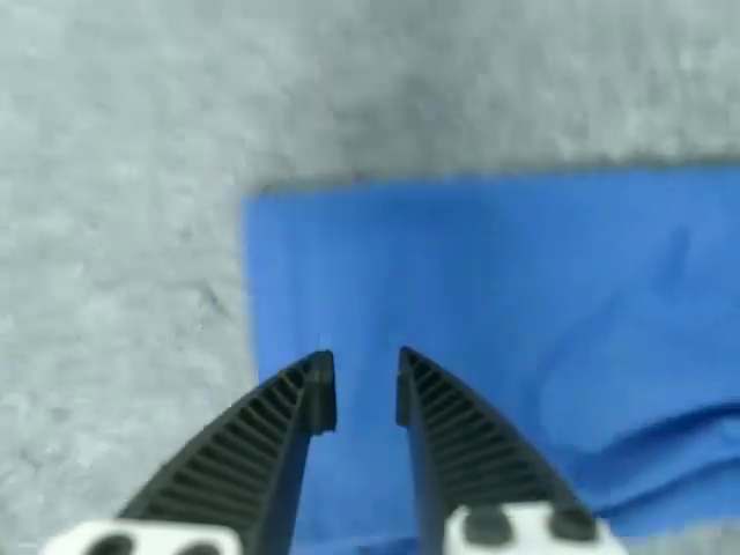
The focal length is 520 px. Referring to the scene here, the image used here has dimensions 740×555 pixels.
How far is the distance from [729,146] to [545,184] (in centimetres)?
6.8

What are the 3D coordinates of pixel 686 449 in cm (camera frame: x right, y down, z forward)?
(12.2, 6.5, 20.0)

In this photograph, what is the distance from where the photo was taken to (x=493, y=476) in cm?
8.7

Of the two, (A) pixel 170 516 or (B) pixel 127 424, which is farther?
(B) pixel 127 424

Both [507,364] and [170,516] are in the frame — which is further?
[507,364]

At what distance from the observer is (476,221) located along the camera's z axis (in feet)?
0.64

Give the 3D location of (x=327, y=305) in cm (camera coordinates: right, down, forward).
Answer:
(-1.5, 1.0, 20.0)

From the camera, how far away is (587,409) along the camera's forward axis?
201 mm

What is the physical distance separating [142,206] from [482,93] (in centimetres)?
13.4

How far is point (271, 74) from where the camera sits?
7.62 inches

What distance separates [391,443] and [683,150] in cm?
15.5

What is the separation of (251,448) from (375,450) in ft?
0.39

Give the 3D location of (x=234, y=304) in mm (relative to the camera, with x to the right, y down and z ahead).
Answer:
(-52, 10, 201)

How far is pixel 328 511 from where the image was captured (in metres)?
0.21

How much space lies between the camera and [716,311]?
19.6cm

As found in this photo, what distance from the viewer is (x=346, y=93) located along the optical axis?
0.19 metres

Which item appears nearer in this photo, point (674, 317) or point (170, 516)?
point (170, 516)

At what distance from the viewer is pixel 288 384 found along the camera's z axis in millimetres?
116

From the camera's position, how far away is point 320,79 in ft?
0.63

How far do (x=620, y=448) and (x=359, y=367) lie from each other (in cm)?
10.5

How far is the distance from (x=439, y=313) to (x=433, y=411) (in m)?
0.10
